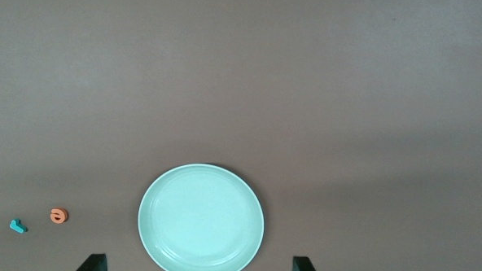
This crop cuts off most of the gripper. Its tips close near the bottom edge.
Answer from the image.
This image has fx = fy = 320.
* **the plate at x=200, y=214 left/right from fingers:** 0.023 m to the left
* **the plate observed depth:** 0.512 m
